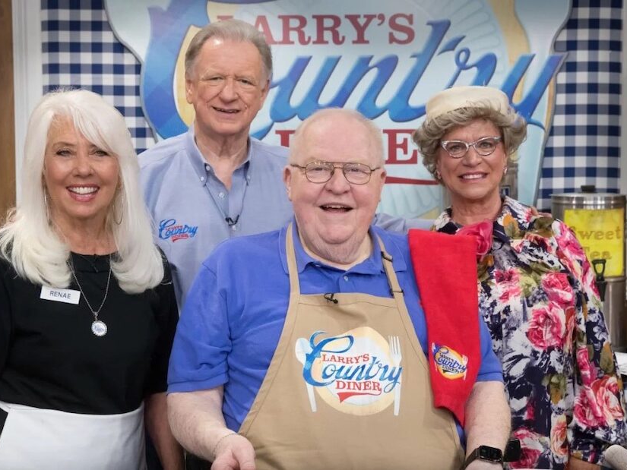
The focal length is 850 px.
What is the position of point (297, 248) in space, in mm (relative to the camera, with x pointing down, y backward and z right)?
(33, -2043, -38)

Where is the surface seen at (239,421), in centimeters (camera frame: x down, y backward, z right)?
(42, -192, -17)

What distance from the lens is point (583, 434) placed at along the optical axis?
233 centimetres

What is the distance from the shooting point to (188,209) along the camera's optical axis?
8.33 ft

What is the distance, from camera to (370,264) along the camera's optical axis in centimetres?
205

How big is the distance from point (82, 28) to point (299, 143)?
2.44 metres

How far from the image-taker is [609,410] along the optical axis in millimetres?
2319

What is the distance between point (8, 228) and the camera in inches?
82.8

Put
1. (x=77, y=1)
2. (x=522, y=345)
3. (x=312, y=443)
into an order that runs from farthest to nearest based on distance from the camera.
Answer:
1. (x=77, y=1)
2. (x=522, y=345)
3. (x=312, y=443)

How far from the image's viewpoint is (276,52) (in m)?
4.12

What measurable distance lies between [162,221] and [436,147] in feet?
2.75

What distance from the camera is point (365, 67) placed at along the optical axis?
4132 millimetres

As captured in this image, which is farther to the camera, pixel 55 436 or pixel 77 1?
pixel 77 1

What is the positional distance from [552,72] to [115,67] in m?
2.11

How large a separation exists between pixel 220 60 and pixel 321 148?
27.5 inches

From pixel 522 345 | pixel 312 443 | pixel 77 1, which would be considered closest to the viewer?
pixel 312 443

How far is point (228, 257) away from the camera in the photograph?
2015 millimetres

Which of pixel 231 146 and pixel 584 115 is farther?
pixel 584 115

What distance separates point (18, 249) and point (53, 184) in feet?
0.57

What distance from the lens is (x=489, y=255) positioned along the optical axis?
233cm

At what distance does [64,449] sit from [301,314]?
0.65 metres

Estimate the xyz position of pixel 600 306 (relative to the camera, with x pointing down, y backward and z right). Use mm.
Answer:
(199, -2395, 800)

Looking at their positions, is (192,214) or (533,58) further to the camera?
(533,58)
